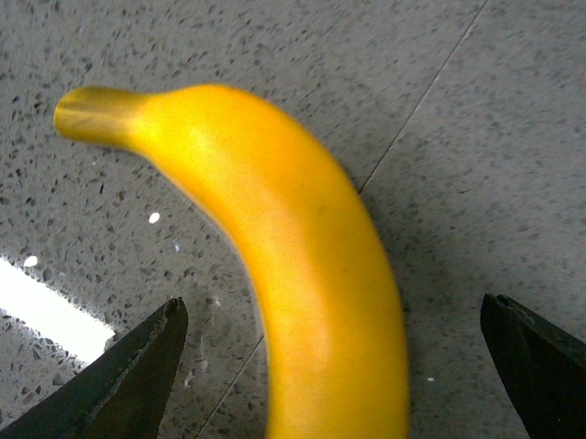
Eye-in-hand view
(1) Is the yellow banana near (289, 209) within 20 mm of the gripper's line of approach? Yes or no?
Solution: no
